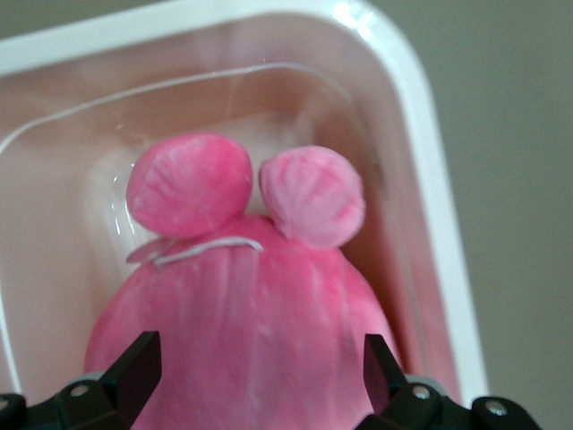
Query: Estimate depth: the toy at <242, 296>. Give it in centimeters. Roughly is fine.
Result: 17 centimeters
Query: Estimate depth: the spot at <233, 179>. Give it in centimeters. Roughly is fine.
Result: 18 centimeters
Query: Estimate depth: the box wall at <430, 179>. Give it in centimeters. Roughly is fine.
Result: 16 centimeters
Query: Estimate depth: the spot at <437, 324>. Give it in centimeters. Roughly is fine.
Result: 17 centimeters
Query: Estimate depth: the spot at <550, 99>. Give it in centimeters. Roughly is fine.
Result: 28 centimeters
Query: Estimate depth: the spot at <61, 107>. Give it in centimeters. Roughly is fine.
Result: 19 centimeters
